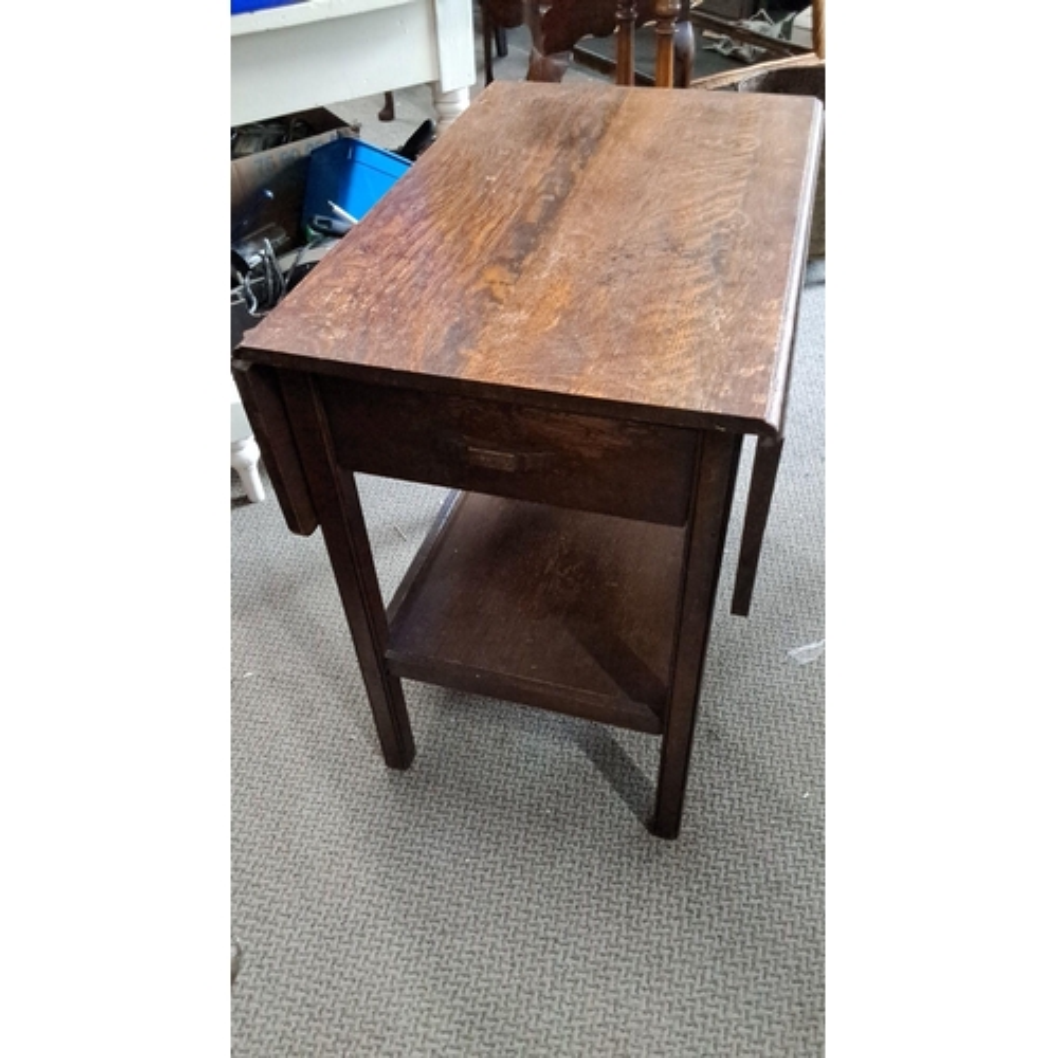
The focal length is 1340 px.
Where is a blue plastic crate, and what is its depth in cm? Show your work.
Pixel: (350, 176)
Endpoints: (305, 195), (407, 159)
Apparent size = sqrt((407 - 305)**2 + (195 - 159)**2) = 108 px
Actual size ~ 22.1 cm
Depth = focal length * actual size / apparent size = 1340 * 22.1 / 108 = 274.2 cm
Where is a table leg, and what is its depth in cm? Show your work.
Pixel: (692, 623)
Endpoints: (663, 834), (718, 432)
Apparent size = sqrt((718 - 663)**2 + (834 - 432)**2) = 406 px
Actual size ~ 48.2 cm
Depth = focal length * actual size / apparent size = 1340 * 48.2 / 406 = 159.1 cm
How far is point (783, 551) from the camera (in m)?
2.441
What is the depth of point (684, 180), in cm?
180.7
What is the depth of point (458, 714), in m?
2.160
